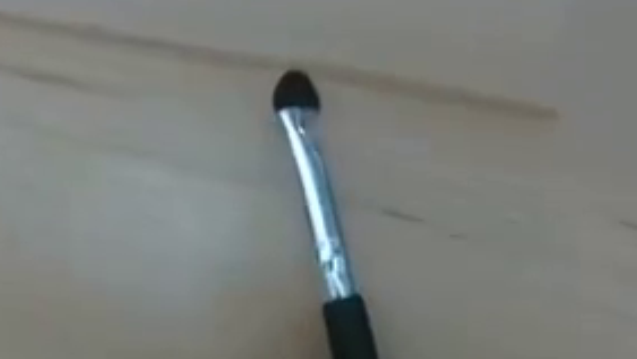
Give me the depth of the thin brush located at (x=321, y=233). Give it in centimetres. Tell me briefly.
=> It's about 10.8 cm away.
The point at (x=540, y=195) and the thin brush located at (x=321, y=233): distance, in centimetres? Tell me briefly.
=> My estimate is 3.4 cm.
Estimate the camera's range to the point at (x=175, y=46). Give it in centimetres. Tell me briefly.
=> The point at (x=175, y=46) sits about 11.8 cm away.
the depth at the point at (x=269, y=5), in centimetres? Tell me briefly.
=> The point at (x=269, y=5) sits about 12.0 cm away.
What's the depth of the point at (x=193, y=353) in this frame, in centimetres? Tell me briefly.
=> I'd estimate 10.6 cm.
